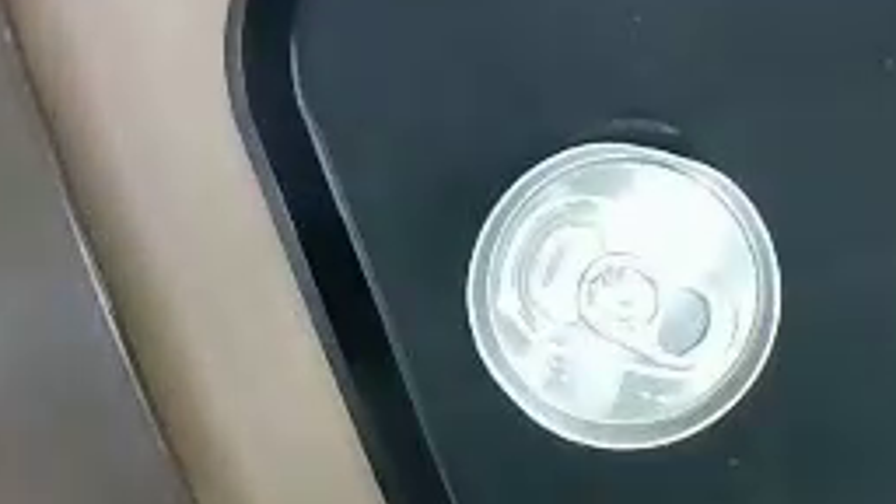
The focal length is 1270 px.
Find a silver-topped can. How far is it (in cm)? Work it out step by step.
Pixel: (624, 288)
Edge pixels: (470, 295), (778, 295)
Span in pixels = 778 − 470 = 308 px
Real span ≈ 5.1 cm
Depth = focal length × real span / span in pixels = 1270 × 5.1 / 308 = 21.0 cm
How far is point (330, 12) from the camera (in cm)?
31.0
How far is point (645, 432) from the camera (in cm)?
21.0
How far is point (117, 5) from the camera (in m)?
0.311
